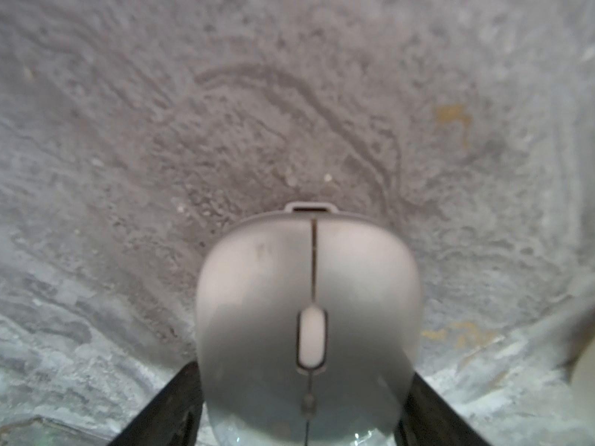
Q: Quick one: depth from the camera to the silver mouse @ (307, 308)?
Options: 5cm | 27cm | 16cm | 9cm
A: 5cm
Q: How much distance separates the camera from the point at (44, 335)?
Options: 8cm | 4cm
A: 8cm
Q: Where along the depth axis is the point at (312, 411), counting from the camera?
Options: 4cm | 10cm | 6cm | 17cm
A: 6cm
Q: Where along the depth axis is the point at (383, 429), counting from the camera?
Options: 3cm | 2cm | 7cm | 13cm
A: 7cm
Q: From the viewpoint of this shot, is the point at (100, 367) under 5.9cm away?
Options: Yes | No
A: No
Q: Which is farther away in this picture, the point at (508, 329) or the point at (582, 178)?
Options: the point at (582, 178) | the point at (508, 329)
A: the point at (508, 329)
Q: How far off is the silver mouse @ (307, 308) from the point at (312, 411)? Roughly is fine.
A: 3cm.
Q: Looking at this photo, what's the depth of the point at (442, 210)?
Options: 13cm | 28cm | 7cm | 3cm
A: 7cm
